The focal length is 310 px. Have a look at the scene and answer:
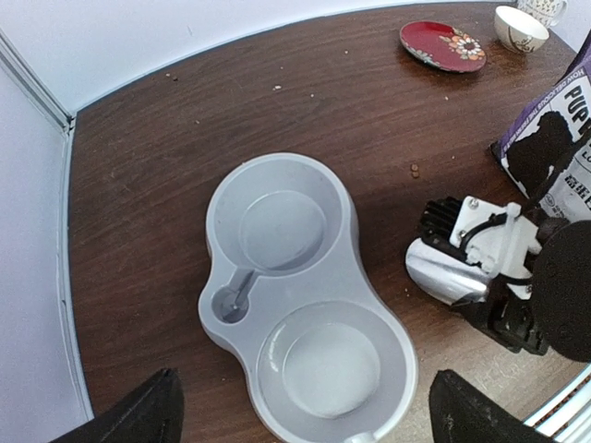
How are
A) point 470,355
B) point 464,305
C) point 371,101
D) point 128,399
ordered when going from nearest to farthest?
1. point 128,399
2. point 464,305
3. point 470,355
4. point 371,101

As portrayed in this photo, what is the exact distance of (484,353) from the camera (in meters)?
0.268

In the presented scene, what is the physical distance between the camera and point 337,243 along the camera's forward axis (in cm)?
27.1

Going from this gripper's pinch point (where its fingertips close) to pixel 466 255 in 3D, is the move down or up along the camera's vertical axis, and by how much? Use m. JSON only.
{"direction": "up", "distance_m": 0.037}

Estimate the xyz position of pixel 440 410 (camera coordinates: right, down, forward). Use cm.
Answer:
(4.4, 5.8, 8.3)

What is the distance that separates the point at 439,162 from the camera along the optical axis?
1.171ft

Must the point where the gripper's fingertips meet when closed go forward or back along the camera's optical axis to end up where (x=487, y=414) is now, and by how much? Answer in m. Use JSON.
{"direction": "back", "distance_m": 0.033}

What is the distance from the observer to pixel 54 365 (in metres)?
0.269

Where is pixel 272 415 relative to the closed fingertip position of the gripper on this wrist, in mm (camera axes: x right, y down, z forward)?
(-26, 95, 126)

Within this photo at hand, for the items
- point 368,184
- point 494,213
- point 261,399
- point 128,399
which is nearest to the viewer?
point 128,399

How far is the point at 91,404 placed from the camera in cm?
26.8

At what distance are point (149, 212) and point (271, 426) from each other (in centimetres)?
28.5

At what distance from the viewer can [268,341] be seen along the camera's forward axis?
0.810 feet

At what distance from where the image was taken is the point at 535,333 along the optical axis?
17.6cm

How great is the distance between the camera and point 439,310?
0.290 metres

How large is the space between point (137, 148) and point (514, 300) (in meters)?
0.484

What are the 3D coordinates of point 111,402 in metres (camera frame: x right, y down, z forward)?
(-0.218, 0.195, 0.269)

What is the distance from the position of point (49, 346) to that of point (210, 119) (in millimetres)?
374

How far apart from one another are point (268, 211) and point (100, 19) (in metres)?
0.458

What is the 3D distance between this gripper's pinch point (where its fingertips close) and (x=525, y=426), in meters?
0.067

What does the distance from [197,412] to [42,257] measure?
292 mm

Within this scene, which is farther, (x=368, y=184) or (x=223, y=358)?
(x=368, y=184)

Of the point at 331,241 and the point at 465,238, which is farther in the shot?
the point at 331,241

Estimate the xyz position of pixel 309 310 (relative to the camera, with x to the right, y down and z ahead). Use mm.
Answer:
(5, 68, 260)

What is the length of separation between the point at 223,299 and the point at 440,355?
0.710ft

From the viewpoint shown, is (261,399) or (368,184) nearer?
(261,399)

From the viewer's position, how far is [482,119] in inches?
15.07
